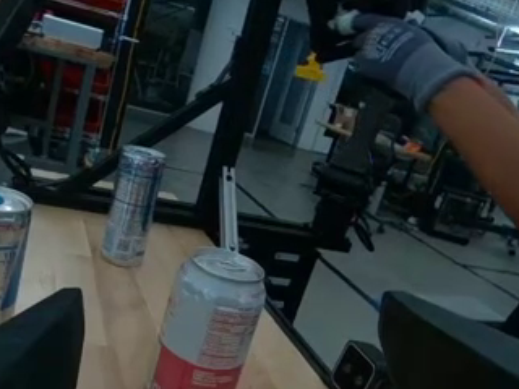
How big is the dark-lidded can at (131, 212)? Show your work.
Physical size ≈ 14.2 cm
Edge pixels: (120, 265), (145, 148)
Size in the image = √((145 - 120)² + (265 - 148)²) = 120 px
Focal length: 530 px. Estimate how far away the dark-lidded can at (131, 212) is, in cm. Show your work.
Distance = focal length × physical size / size in the image = 530 × 14.2 / 120 = 62.7 cm
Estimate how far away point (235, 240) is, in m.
0.78
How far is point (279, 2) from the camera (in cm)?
75.9
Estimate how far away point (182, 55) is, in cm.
500.9
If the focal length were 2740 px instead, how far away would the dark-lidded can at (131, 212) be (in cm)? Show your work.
Distance = focal length × physical size / size in the image = 2740 × 14.2 / 120 = 324.2 cm
